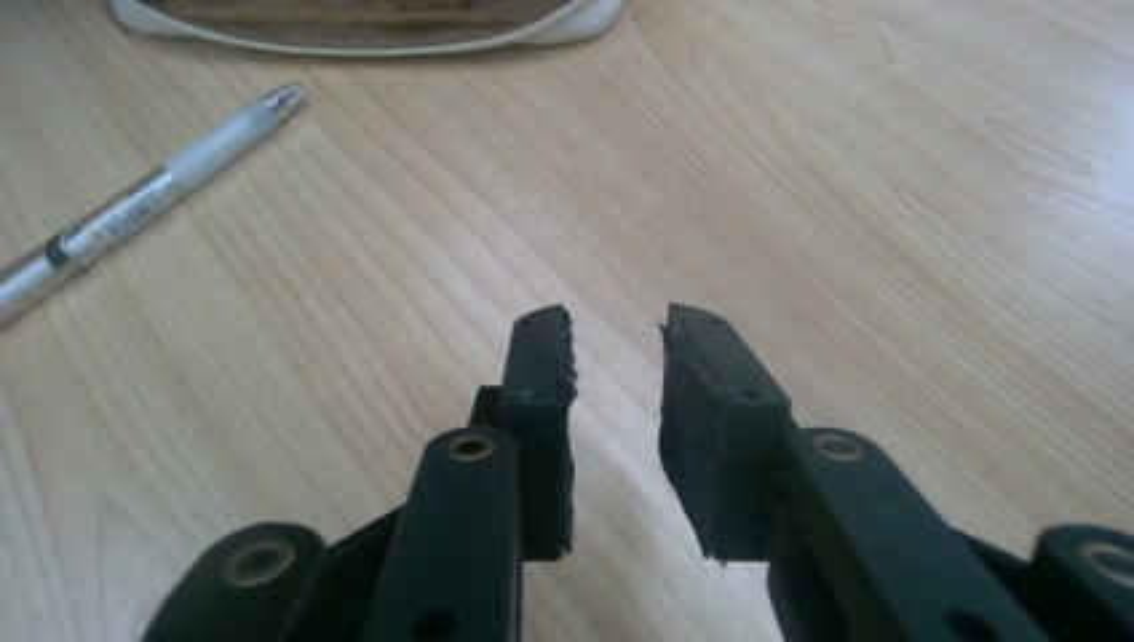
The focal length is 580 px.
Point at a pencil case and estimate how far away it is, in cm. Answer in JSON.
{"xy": [316, 28], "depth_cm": 21.9}
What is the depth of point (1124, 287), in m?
0.17
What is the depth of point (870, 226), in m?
0.18
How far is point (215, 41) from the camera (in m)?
0.23
